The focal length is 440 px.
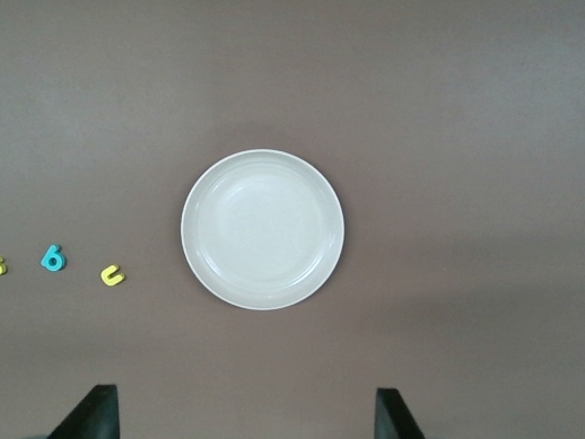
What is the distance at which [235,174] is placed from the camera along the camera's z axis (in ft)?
1.760

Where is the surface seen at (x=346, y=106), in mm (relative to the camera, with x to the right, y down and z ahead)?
(65, -137, 539)

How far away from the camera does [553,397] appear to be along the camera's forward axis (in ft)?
1.930

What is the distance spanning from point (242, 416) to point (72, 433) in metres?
0.520

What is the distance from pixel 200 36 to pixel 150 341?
39.2 centimetres

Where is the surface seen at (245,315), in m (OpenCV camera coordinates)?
(-0.062, 0.127, 0.570)

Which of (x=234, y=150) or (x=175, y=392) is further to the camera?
(x=175, y=392)

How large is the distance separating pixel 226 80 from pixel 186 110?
60mm

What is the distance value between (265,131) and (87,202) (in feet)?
0.799

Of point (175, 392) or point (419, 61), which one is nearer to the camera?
point (419, 61)

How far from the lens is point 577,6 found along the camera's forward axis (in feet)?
1.739

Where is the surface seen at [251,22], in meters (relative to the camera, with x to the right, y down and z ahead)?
(-0.049, -0.234, 0.524)

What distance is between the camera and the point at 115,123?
53.5cm

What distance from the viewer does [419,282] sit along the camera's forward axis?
56.7 centimetres

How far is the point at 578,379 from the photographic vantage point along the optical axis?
585mm

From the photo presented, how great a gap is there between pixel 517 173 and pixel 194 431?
21.54 inches

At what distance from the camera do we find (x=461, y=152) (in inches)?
21.58

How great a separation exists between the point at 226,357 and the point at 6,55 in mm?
465

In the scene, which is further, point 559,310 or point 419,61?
point 559,310

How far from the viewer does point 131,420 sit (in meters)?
0.586

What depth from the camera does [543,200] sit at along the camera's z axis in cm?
55.7
